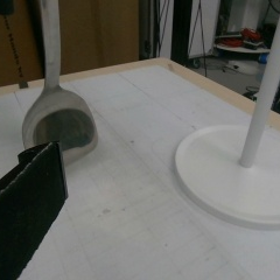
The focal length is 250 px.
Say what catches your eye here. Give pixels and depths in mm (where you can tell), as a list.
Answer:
- ladle (58, 125)
- white rack stand (249, 169): 349 mm

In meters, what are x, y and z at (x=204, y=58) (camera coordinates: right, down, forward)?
(0.692, -0.865, 2.658)

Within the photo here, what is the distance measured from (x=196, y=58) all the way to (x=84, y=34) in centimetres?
127.7

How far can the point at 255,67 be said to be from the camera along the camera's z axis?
264.2 centimetres

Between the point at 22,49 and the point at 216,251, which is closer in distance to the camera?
the point at 216,251

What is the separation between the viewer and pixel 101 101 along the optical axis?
54.8 cm

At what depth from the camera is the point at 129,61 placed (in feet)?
7.004

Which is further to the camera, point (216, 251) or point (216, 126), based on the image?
point (216, 126)

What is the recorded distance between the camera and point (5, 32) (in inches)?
54.98

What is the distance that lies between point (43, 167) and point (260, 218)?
0.910 feet

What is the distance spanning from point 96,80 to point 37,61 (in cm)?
134.9

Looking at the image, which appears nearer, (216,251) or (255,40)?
(216,251)

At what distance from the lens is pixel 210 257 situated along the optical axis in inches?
10.15

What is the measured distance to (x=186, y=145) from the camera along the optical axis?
397 millimetres

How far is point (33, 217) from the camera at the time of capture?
0.234 feet

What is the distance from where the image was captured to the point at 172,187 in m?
0.341

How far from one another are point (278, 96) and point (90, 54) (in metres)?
1.363

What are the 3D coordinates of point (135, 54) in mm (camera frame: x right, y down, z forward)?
(-31, -723, 2143)
